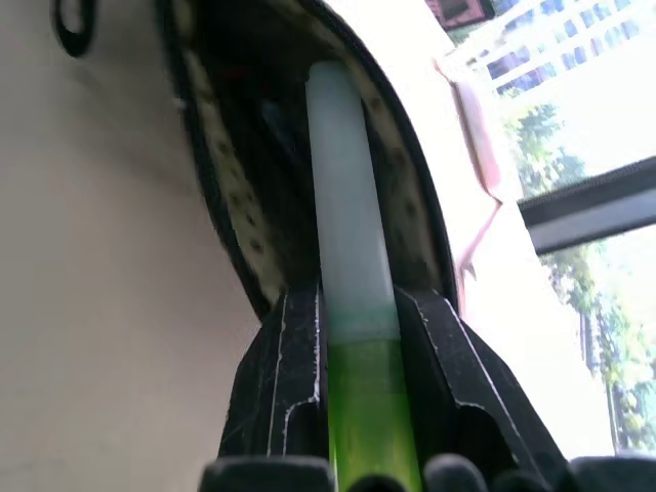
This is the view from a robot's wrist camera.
does pixel (450,408) exceed 0.1 m in distance from the camera
Write 1 for yes and 0 for no.

0

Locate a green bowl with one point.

I can't answer that: there isn't a green bowl in the photo.

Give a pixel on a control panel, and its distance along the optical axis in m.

I can't see the control panel here.

